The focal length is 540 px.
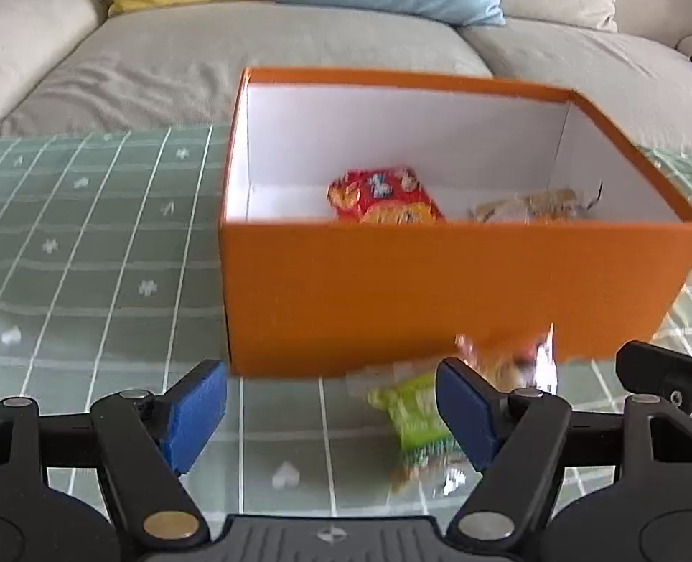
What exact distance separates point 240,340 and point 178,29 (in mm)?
702

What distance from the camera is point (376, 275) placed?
269 millimetres

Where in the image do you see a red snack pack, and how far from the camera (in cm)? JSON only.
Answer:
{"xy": [381, 194], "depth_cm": 42.9}

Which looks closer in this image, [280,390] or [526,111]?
[280,390]

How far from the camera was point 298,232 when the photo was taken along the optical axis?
24.7 centimetres

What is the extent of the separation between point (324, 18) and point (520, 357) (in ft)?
2.525

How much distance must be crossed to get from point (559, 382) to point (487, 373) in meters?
0.073

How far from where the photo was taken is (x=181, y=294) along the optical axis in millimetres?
368

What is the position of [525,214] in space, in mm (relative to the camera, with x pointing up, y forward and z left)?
(51, 412, -144)

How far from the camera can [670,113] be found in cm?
73.3

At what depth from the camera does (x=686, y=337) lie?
1.208 ft

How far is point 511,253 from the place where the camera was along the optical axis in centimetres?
26.8

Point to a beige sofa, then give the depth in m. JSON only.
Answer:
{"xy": [256, 50], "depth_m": 0.719}

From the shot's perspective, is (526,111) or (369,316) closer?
(369,316)

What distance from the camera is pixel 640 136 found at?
672 mm

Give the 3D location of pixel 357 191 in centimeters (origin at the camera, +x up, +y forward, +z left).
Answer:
(7.2, 43.2, -0.9)

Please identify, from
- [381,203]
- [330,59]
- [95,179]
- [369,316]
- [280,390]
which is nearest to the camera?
[369,316]

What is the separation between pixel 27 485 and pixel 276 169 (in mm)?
417

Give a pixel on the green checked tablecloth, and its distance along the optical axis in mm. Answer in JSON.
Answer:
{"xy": [5, 250], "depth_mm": 383}

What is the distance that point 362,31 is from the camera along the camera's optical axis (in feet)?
2.666

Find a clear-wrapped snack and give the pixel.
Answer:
[507,355]

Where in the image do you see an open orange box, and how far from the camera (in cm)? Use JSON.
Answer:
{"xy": [436, 293], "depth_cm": 28.2}

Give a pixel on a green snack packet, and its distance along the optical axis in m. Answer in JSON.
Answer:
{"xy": [413, 417], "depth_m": 0.260}
